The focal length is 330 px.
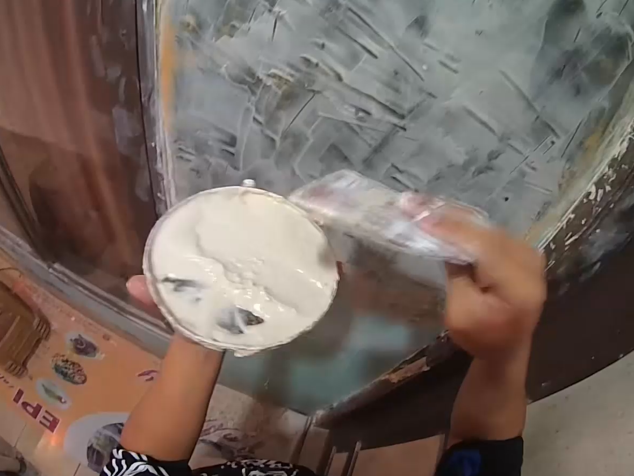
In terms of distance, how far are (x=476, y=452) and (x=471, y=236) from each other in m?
0.300

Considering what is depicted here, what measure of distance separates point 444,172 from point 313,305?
240mm

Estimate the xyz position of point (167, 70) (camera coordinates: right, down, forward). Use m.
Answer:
(-0.186, -0.216, 0.352)

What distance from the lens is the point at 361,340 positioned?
0.710 m

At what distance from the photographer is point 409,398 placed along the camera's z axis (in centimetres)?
120.9

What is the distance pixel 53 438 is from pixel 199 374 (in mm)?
1476

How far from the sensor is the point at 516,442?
0.303 meters

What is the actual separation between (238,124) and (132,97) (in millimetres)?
182

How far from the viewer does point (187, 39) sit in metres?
0.315

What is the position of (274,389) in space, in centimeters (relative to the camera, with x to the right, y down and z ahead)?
(-15.9, 62.8, 125.6)

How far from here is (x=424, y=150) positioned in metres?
0.366

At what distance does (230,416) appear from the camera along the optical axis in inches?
52.95

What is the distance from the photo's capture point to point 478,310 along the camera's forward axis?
189 millimetres

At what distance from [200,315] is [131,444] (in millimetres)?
247

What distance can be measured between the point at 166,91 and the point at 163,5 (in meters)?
0.124

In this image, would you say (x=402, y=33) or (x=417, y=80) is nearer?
(x=402, y=33)

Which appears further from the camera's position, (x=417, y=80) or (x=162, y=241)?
(x=417, y=80)

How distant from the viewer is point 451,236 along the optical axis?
168mm

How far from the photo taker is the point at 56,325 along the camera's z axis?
52.05 inches

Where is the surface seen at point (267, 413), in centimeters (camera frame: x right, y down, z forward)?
(-21.0, 83.9, 140.8)
